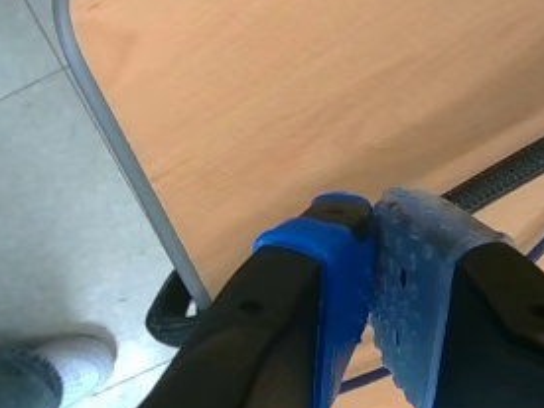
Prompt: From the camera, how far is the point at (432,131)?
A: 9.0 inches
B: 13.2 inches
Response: B

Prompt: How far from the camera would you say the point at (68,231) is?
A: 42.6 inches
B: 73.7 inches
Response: A

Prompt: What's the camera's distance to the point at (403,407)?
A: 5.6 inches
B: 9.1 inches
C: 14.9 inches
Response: C

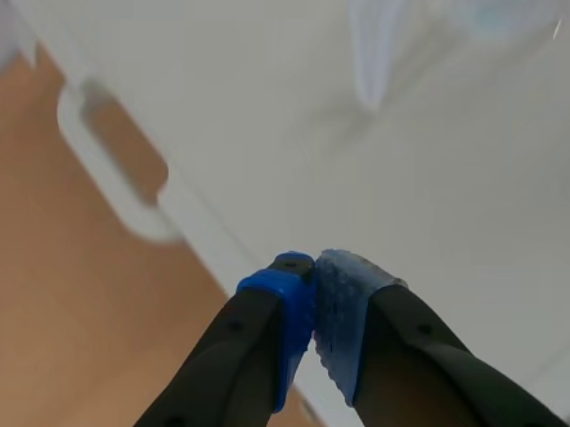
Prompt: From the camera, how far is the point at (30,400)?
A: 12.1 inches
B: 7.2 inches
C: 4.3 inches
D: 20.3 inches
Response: D

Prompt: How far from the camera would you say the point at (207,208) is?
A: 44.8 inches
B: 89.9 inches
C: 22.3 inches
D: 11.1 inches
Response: D

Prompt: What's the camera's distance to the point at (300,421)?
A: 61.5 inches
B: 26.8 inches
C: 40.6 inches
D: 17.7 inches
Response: D

